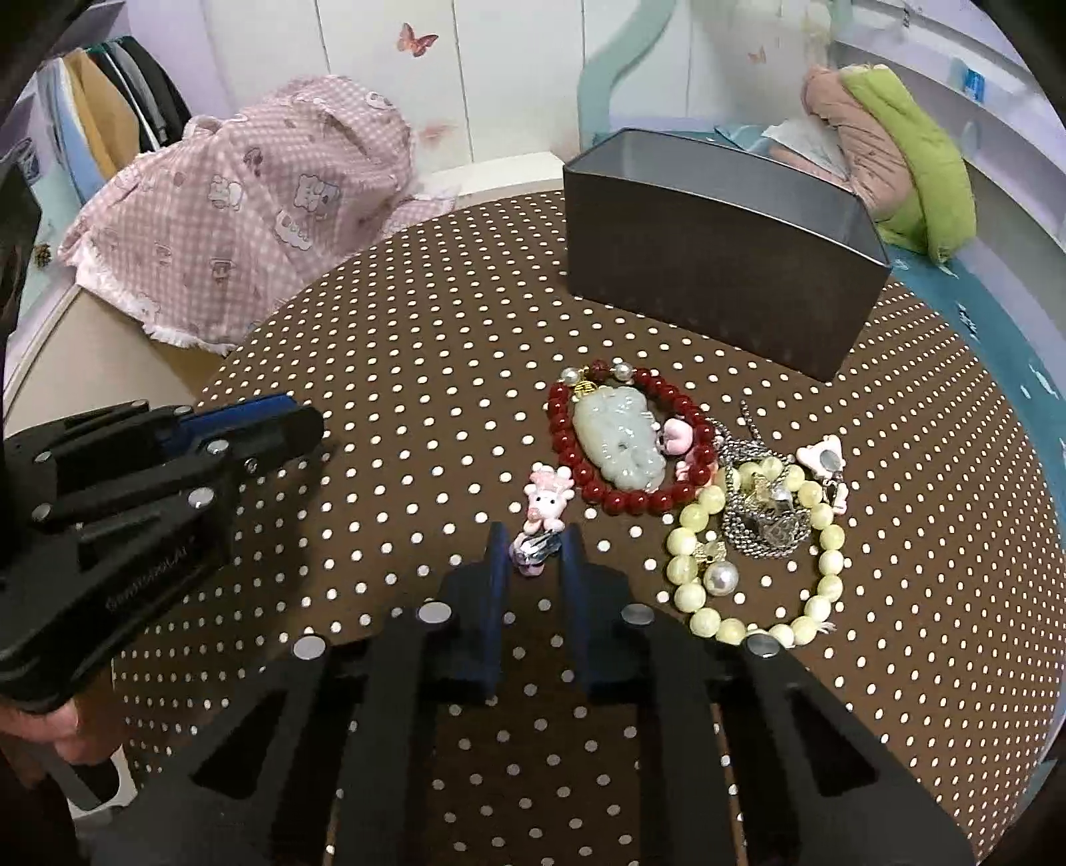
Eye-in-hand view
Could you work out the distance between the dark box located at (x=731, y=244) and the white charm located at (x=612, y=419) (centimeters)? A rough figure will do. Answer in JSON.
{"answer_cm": 9}

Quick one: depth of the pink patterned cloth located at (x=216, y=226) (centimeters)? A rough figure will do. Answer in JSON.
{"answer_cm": 47}

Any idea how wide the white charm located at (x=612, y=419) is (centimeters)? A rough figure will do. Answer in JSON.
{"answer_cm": 3}

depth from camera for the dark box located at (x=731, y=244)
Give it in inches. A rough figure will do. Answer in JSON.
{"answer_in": 5}

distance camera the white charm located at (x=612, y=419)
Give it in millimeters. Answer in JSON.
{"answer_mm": 148}

